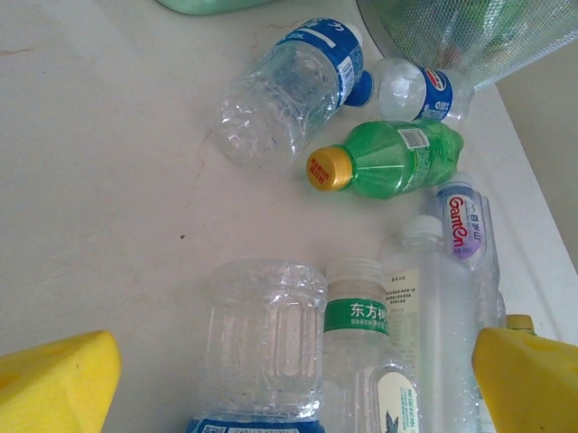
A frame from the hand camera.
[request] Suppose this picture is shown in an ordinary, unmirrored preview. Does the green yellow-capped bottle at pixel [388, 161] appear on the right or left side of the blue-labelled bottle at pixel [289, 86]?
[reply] right
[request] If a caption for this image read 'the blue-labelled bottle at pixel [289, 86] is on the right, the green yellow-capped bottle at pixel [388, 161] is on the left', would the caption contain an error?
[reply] yes
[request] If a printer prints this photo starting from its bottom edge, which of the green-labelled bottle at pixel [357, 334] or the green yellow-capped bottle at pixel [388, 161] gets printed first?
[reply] the green-labelled bottle
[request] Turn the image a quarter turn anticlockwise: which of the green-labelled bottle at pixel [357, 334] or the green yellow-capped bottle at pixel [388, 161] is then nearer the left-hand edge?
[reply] the green yellow-capped bottle
